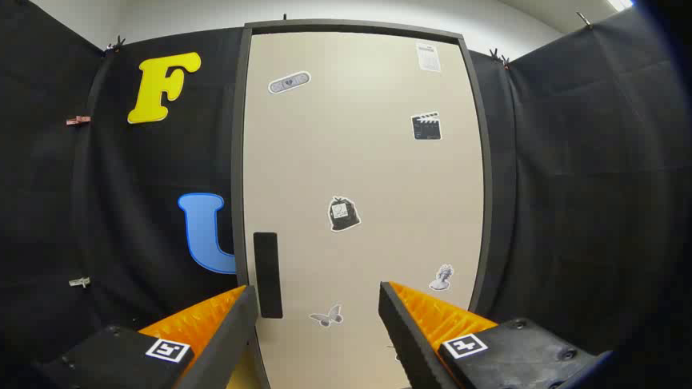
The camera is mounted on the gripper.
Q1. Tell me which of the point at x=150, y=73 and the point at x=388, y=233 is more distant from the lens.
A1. The point at x=150, y=73 is the more distant one.

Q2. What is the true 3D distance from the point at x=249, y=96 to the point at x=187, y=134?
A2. It comes to 56.9 centimetres.

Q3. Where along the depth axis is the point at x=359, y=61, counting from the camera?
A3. Somewhere near 34.0 centimetres.

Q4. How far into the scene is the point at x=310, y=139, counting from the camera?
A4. The point at x=310, y=139 sits about 33.1 centimetres away.

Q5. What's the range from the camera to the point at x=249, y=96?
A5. About 32.2 centimetres from the camera.

